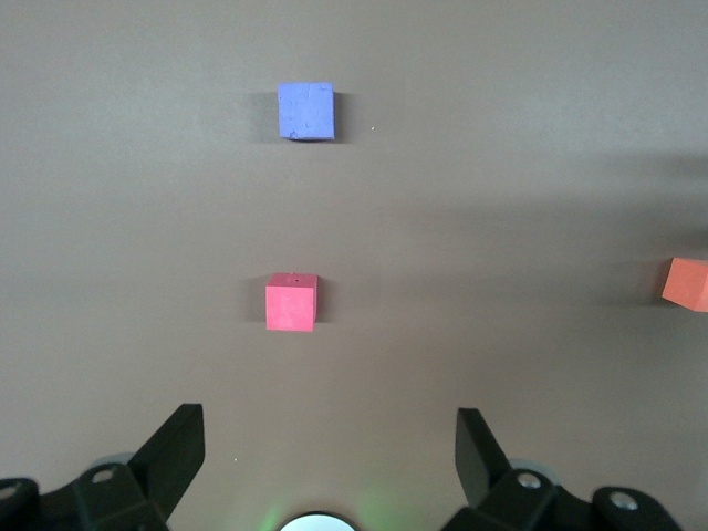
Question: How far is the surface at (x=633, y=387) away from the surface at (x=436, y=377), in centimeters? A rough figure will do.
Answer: ~31 centimeters.

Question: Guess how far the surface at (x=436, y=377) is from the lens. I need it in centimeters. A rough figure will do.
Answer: ~64 centimeters.

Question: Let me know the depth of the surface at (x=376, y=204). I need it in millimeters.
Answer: ~569 millimeters.

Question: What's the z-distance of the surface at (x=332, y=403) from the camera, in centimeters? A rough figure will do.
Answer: ~64 centimeters.

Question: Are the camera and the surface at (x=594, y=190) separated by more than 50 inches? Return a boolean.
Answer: False

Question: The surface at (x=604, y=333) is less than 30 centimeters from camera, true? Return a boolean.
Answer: False

